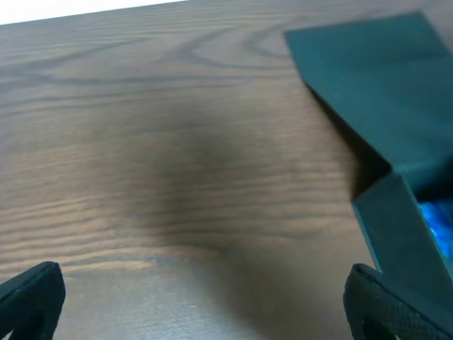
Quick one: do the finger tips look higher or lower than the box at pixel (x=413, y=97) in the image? lower
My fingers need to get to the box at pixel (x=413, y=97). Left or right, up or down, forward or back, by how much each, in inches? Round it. 9 to the right, then 0 up, then 10 forward
